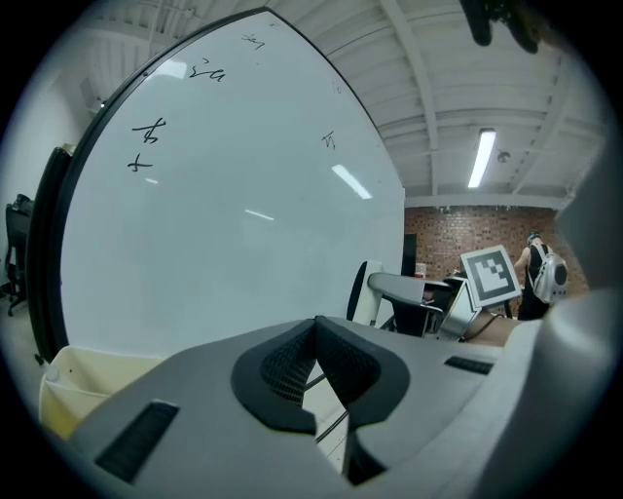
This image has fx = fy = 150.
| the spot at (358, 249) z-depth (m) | 0.369 |
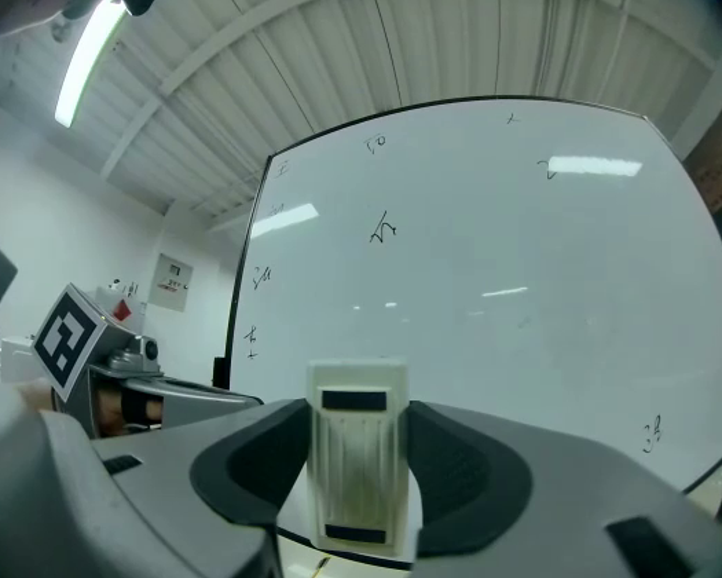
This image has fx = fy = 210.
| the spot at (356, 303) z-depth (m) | 0.298 |
